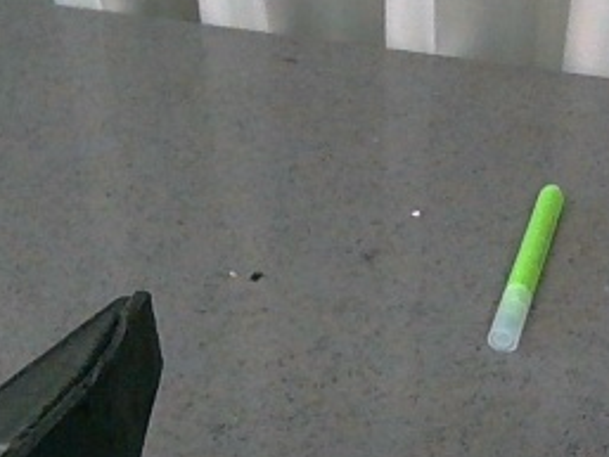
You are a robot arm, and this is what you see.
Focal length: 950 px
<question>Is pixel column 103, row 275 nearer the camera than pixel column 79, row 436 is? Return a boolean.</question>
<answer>False</answer>
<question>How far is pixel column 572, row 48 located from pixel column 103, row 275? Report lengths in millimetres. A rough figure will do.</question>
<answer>390 millimetres</answer>
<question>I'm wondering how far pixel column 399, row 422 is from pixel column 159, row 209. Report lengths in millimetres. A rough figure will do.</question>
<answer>218 millimetres</answer>
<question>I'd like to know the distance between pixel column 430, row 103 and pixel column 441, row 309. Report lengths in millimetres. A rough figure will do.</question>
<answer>221 millimetres</answer>
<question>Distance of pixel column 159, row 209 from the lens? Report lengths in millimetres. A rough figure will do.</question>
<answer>586 millimetres</answer>
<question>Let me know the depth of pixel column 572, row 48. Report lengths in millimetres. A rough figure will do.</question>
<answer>705 millimetres</answer>
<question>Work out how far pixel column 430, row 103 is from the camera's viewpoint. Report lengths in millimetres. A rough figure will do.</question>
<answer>677 millimetres</answer>
